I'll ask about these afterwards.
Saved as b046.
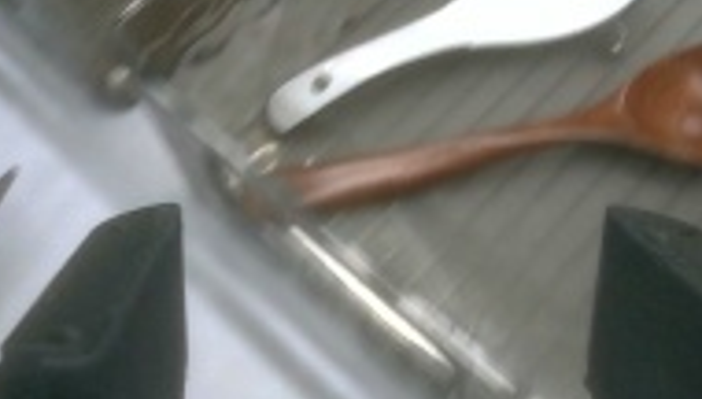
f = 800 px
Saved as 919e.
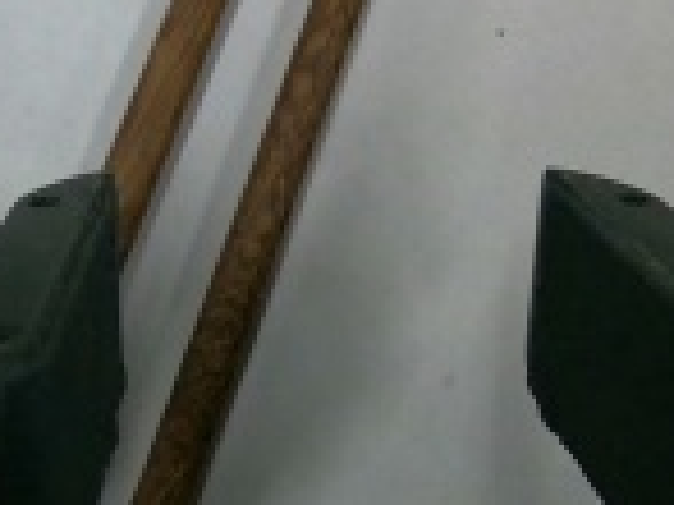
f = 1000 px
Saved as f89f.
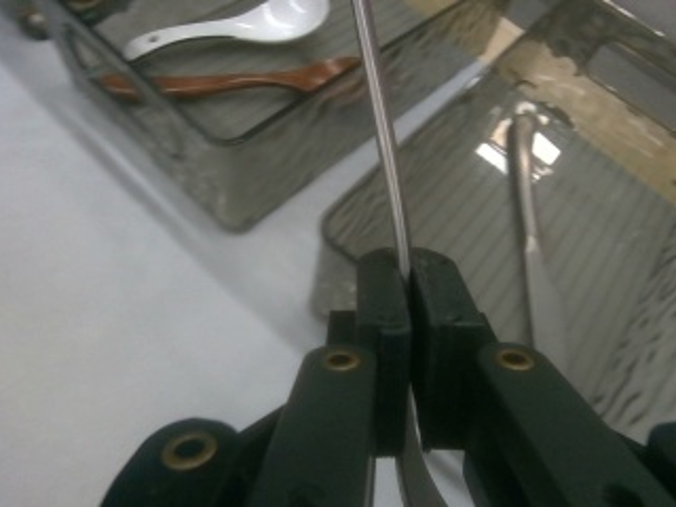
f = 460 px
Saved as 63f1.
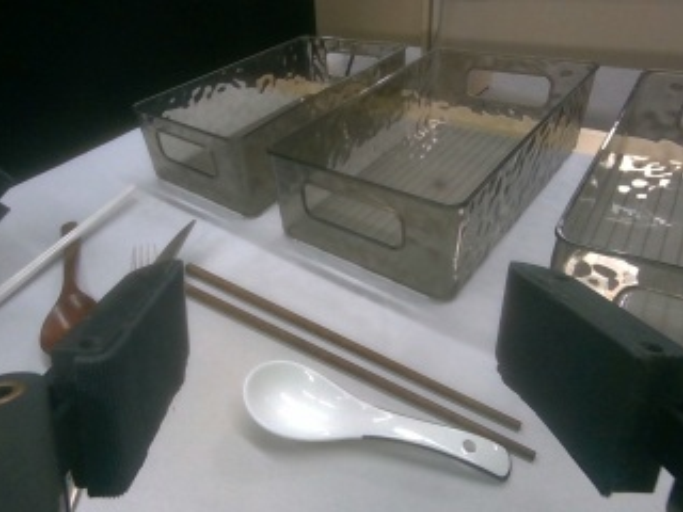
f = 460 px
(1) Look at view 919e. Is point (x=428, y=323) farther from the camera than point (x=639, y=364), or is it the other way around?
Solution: point (x=428, y=323)
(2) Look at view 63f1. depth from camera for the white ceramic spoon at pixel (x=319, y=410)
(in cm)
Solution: 24.8
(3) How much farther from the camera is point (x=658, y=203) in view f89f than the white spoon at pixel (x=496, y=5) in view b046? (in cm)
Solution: 4.6
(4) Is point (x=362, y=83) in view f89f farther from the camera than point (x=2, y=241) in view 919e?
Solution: Yes.
